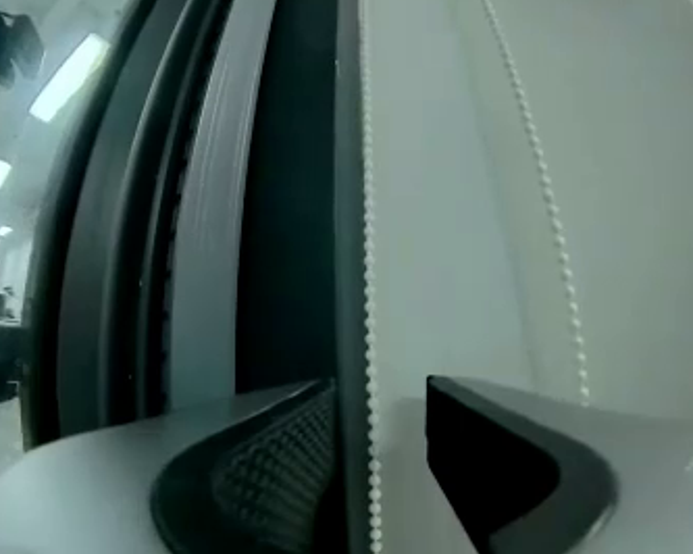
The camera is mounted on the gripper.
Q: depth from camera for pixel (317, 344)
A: The estimated depth of pixel (317, 344) from the camera is 132 millimetres.
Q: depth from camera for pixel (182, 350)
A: The estimated depth of pixel (182, 350) from the camera is 102 millimetres.
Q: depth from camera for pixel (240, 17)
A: The estimated depth of pixel (240, 17) from the camera is 121 millimetres.
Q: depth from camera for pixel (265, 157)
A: The estimated depth of pixel (265, 157) from the camera is 142 millimetres.
